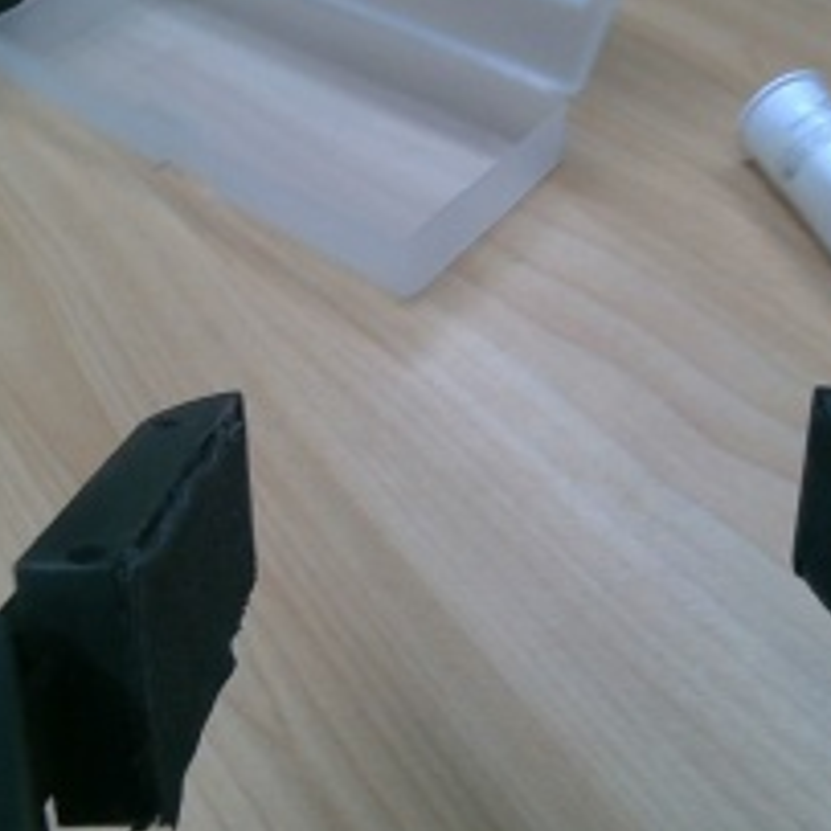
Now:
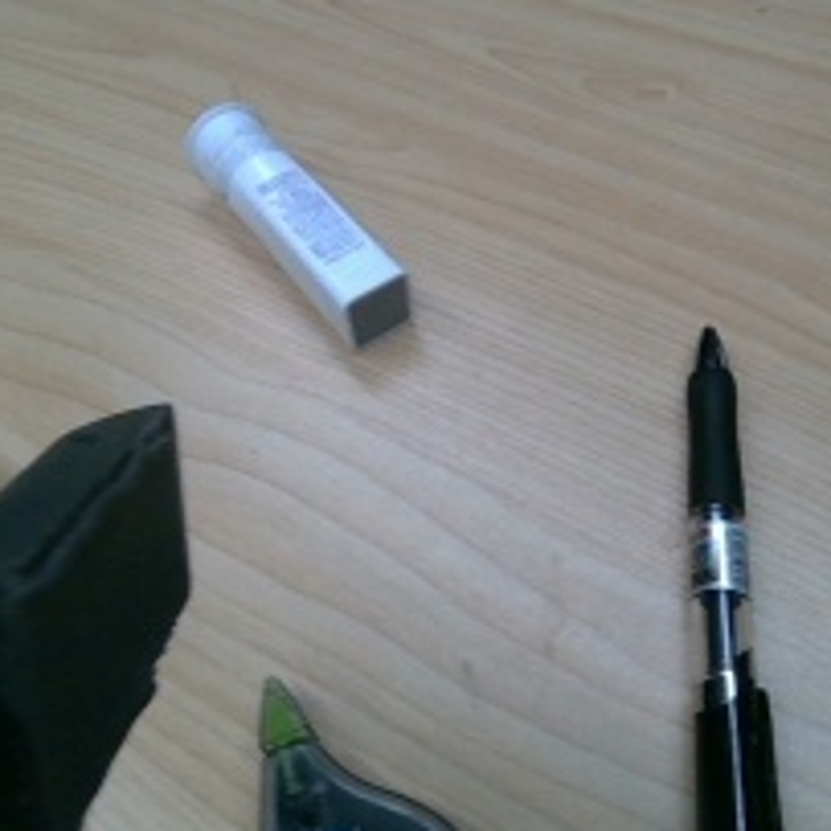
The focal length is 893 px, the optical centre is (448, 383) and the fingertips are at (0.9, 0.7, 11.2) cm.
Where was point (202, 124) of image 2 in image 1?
[770, 92]
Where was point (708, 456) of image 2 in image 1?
out of view
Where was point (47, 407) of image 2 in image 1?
[580, 366]
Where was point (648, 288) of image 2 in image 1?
out of view
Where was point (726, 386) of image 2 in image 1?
out of view
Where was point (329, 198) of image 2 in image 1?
out of view
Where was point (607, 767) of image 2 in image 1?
out of view
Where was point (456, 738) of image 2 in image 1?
out of view
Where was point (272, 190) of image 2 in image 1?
out of view
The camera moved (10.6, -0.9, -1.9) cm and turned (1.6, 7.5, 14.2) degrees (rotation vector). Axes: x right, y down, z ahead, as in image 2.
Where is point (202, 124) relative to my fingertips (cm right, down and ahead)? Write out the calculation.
In image 1: (770, 92)
Lens distortion: small
Without the rotation = (770, 92) rotated by (-1.6, -7.5, -14.2) degrees = (568, 75)
Disparity in x = 568 - 202 = 366 px
Pixels from centre = 568 - 448 = 120 px
Depth = (focal length * move right - pixels from centre * move ahead) / disparity = (893 * 10.6 - 120 * (-1.9)) / 366 = (9465.8 - (-228)) / 366 = 9693.8 / 366 = 26.5 cm
Right of the camera = (x - centre x) * depth / focal length = (202 - 448) * 26.5 / 893 = -7.3 cm
Down from the camera = (y - centre y) * depth / focal length = (124 - 383) * 26.5 / 893 = -7.7 cm
Offset = (right, down, depth) - fingertips = (-7.3, -7.7, 26.5) - (0.9, 0.7, 11.2) = (-8.2, -8.4, 15.3) cm
Would closing now pinch that exact spot? no
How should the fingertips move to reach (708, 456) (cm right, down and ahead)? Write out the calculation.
In image 1: out of view, so can't triangulate
Depth: about 19.8 cm
Right of the camera = (x - centre x) * depth / focal length = (708 - 448) * 19.8 / 893 = 5.8 cm
Down from the camera = (y - centre y) * depth / focal length = (456 - 383) * 19.8 / 893 = 1.6 cm
Offset = (right, down, depth) - fingertips = (5.8, 1.6, 19.8) - (0.9, 0.7, 11.2) = (4.9, 0.9, 8.6) cm
Would closing now pinch that exact spot? no
